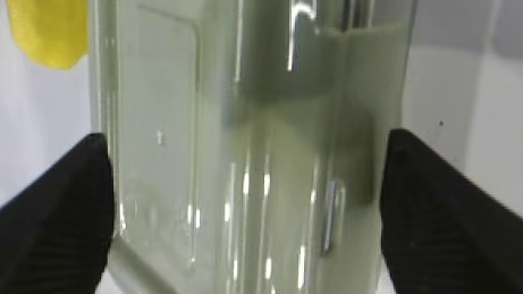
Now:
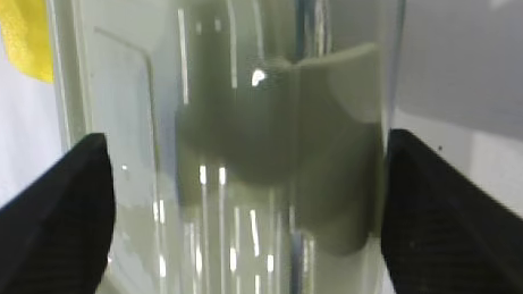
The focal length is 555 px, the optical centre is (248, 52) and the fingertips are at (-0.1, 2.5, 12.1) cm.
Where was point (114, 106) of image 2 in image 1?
[154, 75]
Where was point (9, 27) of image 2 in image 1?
[20, 10]
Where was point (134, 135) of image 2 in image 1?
[175, 101]
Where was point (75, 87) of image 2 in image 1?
[113, 60]
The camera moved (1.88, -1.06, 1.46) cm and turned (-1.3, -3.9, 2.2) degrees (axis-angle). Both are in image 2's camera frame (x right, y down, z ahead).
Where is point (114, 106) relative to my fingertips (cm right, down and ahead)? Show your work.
Match in image 1: (154, 75)
Lens distortion: small
With the camera's turn undone = (154, 75) rotated by (1.3, 3.9, -2.2) degrees = (193, 65)
Parallax in x = 193 - 114 = 79 px
Pixels from centre = 193 - 248 = -55 px
Depth = (focal length × move right - pixels from centre × move ahead) / parallax = (555 × 1.88 - (-55) × 1.46) / 79 = (1043.4 - (-80.3)) / 79 = 1123.7 / 79 = 14.2 cm
Right of the camera = (x - centre x) × depth / focal length = (114 - 248) × 14.2 / 555 = -3.4 cm
Down from the camera = (y - centre y) × depth / focal length = (106 - 52) × 14.2 / 555 = 1.4 cm
From the fingertips = (right, down, depth) - fingertips = (-3.4, 1.4, 14.2) - (-0.1, 2.5, 12.1) = (-3.3, -1.1, 2.1) cm
Between the fingers? no
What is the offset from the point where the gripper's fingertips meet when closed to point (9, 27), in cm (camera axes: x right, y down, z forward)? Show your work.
Match in image 1: (20, 10)
Lens distortion: small
With the camera's turn undone = (20, 10) rotated by (1.3, 3.9, -2.2) degrees = (61, 6)
Parallax in x = 61 - 9 = 52 px
Pixels from centre = 61 - 248 = -187 px
Depth = (focal length × move right - pixels from centre × move ahead) / parallax = (555 × 1.88 - (-187) × 1.46) / 52 = (1043.4 - (-273.02)) / 52 = 1316.42 / 52 = 25.3 cm
Right of the camera = (x - centre x) × depth / focal length = (9 - 248) × 25.3 / 555 = -10.9 cm
Down from the camera = (y - centre y) × depth / focal length = (27 - 52) × 25.3 / 555 = -1.1 cm
From the fingertips = (right, down, depth) - fingertips = (-10.9, -1.1, 25.3) - (-0.1, 2.5, 12.1) = (-10.8, -3.6, 13.2) cm
Between the fingers? no
